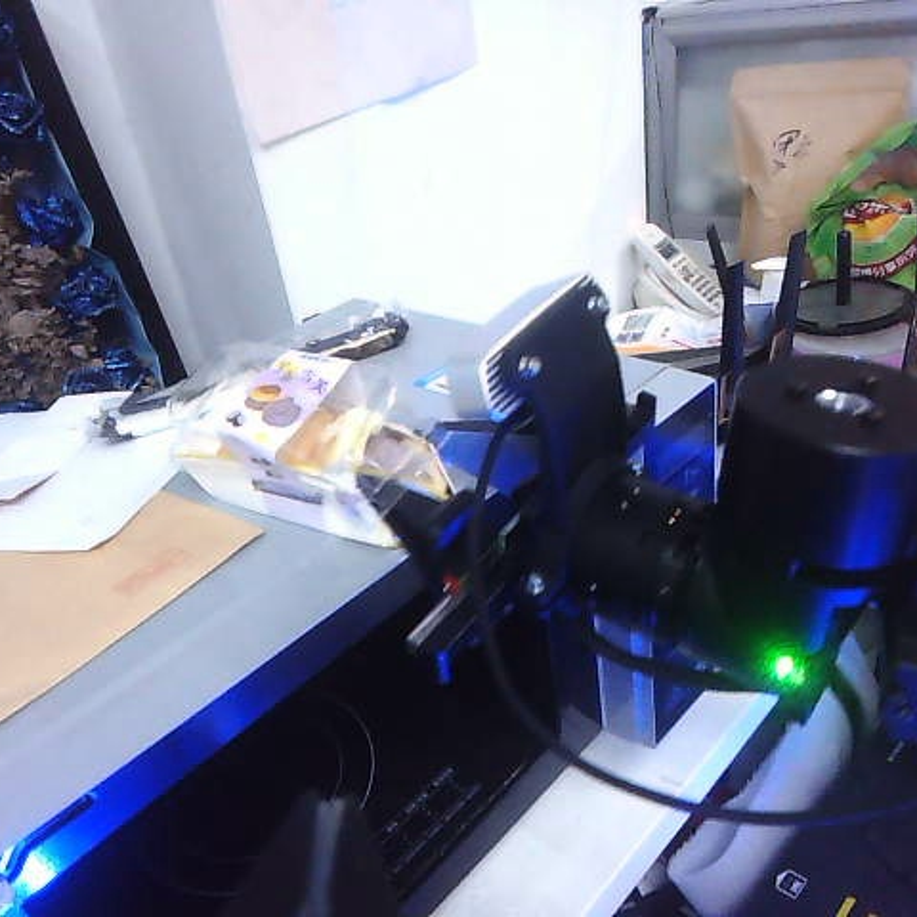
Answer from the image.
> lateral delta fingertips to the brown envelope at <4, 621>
left 17.7 cm
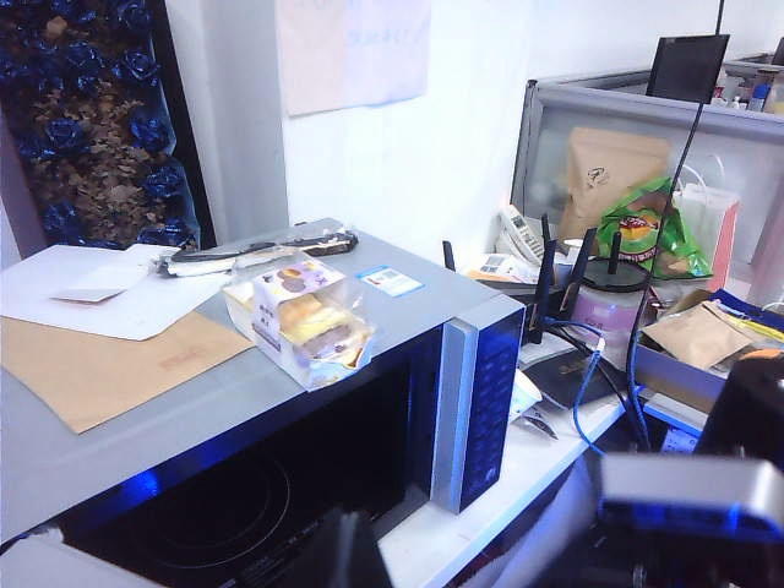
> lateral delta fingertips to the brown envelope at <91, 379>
left 22.1 cm
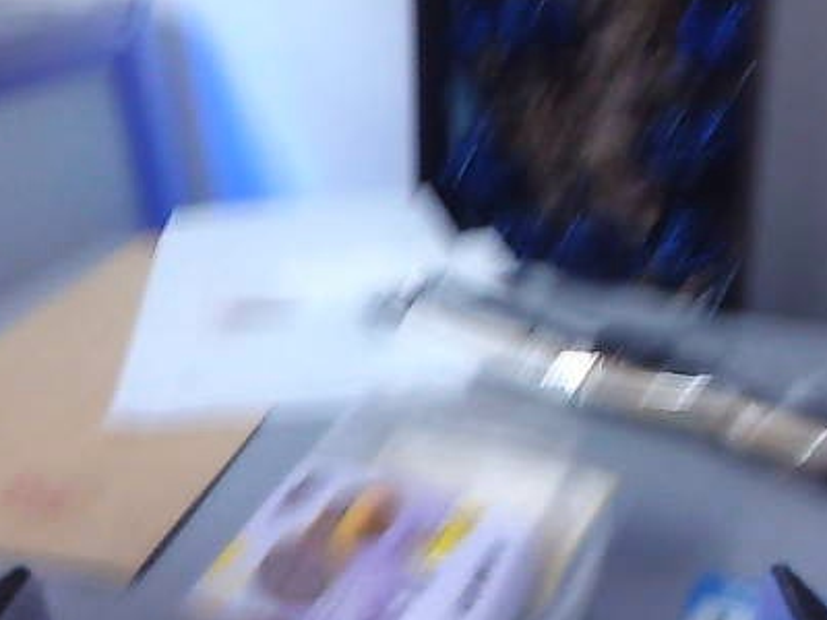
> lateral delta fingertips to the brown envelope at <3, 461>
left 16.4 cm
